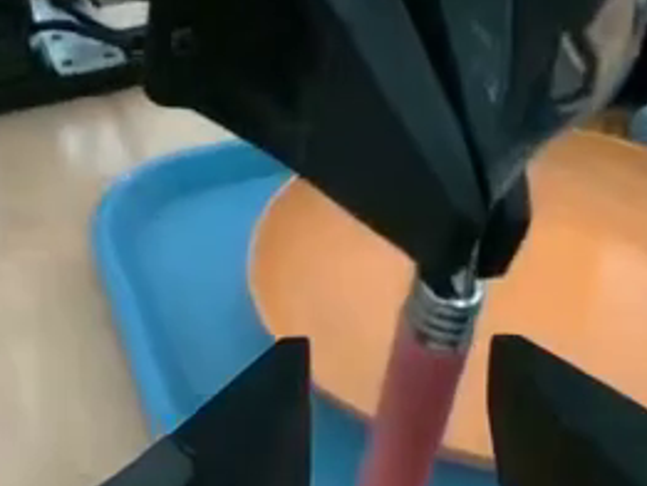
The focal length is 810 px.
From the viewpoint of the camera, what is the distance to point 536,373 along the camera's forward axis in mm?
91

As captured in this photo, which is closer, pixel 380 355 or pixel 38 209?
pixel 380 355

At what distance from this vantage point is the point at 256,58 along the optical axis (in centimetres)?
13.3

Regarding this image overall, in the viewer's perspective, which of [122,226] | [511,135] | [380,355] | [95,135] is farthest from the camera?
[95,135]

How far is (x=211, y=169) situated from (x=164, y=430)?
20.1 centimetres

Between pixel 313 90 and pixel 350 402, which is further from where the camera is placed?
pixel 350 402

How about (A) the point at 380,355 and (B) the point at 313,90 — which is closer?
(B) the point at 313,90

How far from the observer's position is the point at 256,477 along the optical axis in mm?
67

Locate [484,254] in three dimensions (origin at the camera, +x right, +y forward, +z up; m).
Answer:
(0.021, 0.103, -0.001)

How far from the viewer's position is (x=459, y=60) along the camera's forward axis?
10.5 cm

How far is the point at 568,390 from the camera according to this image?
0.09 m

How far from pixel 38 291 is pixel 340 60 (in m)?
0.32

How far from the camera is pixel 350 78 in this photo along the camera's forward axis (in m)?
0.11

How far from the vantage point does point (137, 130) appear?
0.53 metres

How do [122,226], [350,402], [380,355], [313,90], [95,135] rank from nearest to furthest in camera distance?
[313,90] < [350,402] < [380,355] < [122,226] < [95,135]

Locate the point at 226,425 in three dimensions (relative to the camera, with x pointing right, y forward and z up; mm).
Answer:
(-9, 76, -17)

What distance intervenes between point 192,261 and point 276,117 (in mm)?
291

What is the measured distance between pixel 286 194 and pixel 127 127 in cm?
18.1

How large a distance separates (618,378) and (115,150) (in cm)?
32.8

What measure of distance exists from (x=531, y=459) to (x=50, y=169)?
44.8cm

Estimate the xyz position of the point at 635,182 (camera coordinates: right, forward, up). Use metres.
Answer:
(0.160, 0.413, 0.031)

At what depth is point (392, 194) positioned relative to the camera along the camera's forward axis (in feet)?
0.36

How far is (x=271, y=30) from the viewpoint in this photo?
0.423 feet
